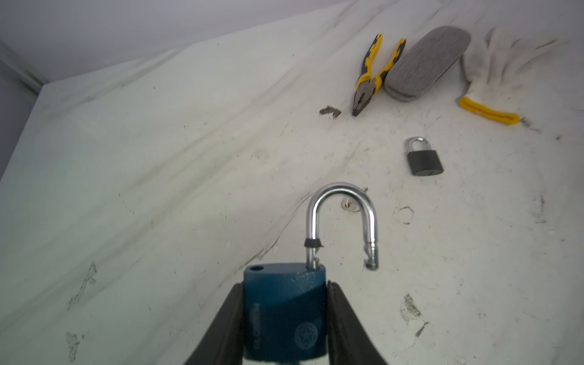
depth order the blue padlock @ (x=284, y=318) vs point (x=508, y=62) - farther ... Point (x=508, y=62)
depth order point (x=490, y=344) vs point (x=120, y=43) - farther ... Point (x=120, y=43)
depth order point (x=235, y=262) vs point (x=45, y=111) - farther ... Point (x=45, y=111)
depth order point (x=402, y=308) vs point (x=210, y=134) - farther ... Point (x=210, y=134)
